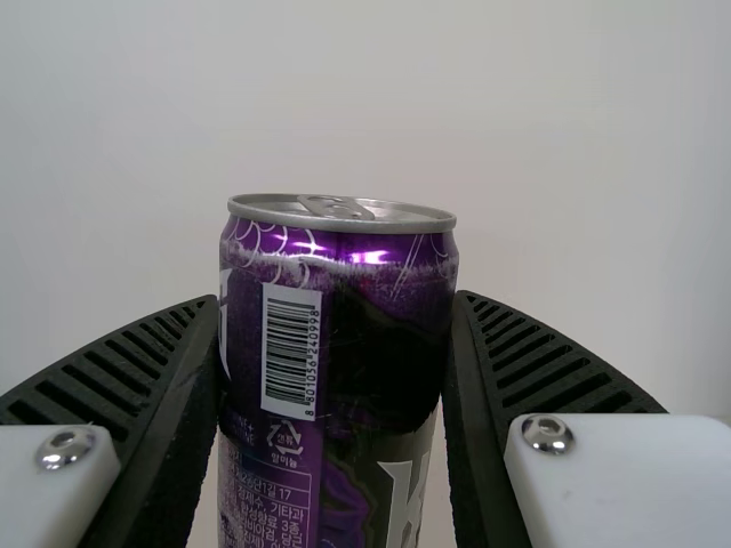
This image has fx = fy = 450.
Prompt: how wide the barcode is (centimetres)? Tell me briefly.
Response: The breadth of the barcode is about 1.2 centimetres.

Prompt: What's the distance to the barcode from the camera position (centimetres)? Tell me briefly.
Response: Looking through the camera, the barcode is about 8.9 centimetres away.

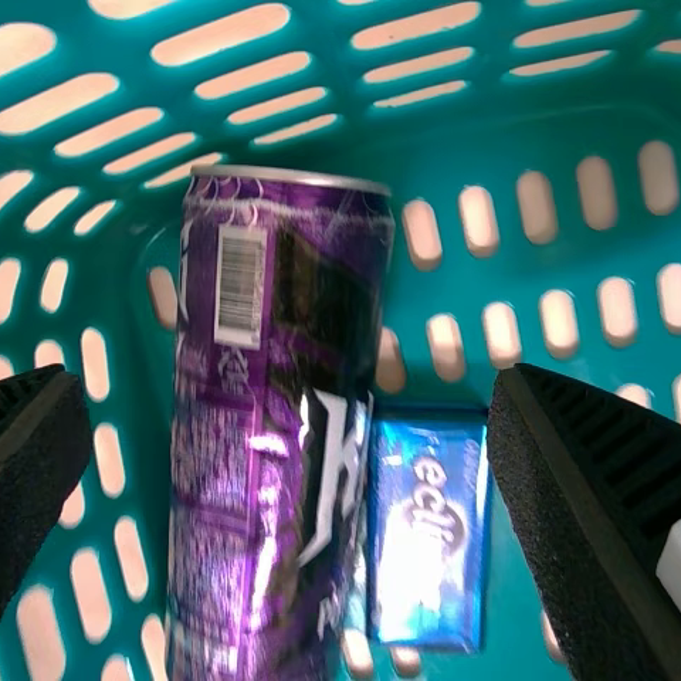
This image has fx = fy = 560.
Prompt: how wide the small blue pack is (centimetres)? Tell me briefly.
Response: The breadth of the small blue pack is about 3.6 centimetres.

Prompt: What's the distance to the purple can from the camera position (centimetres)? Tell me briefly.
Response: Looking through the camera, the purple can is about 13.5 centimetres away.

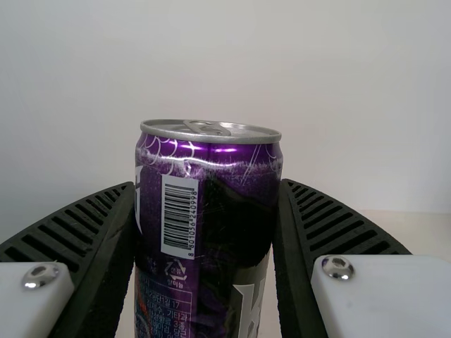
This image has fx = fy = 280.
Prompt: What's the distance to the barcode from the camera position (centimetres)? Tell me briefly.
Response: Looking through the camera, the barcode is about 8.8 centimetres away.

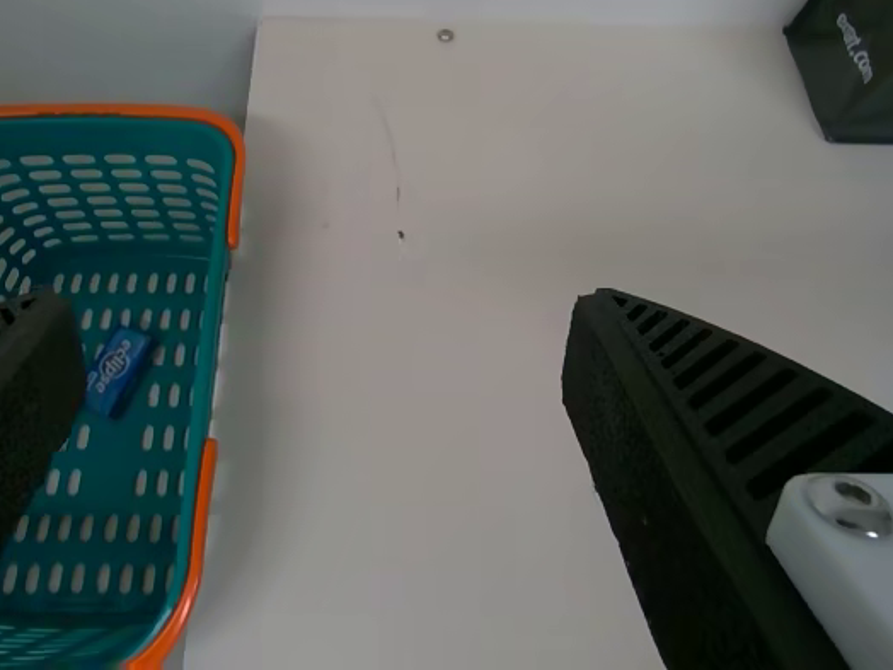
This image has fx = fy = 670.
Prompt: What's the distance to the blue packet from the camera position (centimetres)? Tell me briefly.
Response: Looking through the camera, the blue packet is about 57.6 centimetres away.

